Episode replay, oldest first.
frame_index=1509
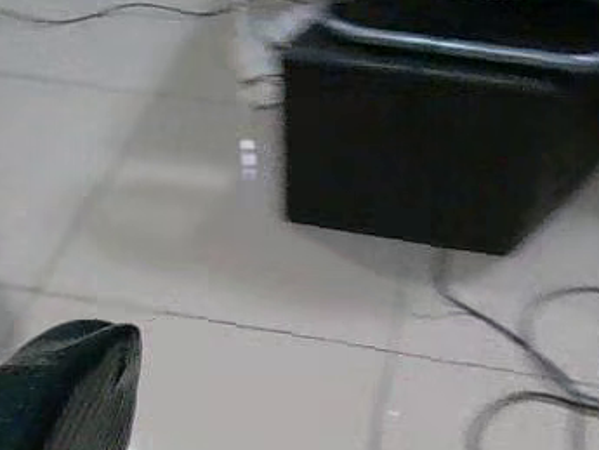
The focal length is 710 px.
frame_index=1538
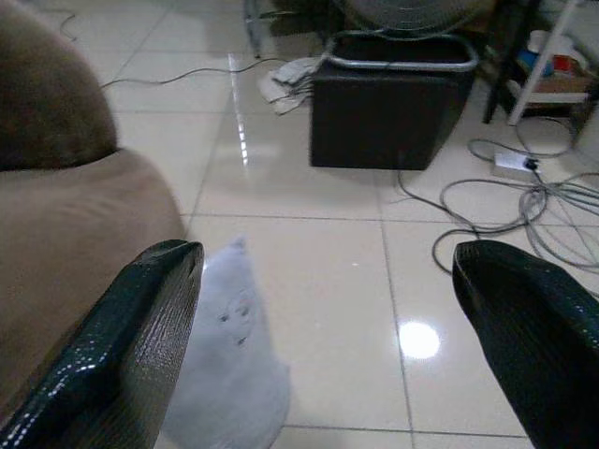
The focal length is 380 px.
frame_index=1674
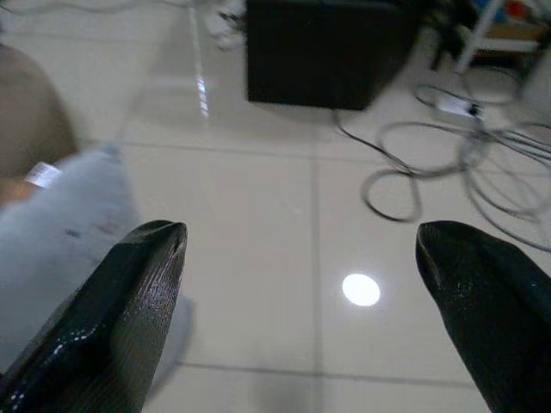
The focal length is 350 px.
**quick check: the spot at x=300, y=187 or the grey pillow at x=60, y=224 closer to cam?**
the grey pillow at x=60, y=224

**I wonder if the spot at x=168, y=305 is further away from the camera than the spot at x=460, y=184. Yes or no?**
no

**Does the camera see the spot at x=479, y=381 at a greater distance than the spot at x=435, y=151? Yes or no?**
no

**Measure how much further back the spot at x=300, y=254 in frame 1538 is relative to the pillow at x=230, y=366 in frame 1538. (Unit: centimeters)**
47.0 centimeters

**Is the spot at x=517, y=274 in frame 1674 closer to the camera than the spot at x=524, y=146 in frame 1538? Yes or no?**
yes

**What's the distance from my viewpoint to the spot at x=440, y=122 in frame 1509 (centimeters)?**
93.5 centimeters

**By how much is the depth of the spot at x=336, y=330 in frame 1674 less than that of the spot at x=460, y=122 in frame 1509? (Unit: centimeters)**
26.8 centimeters

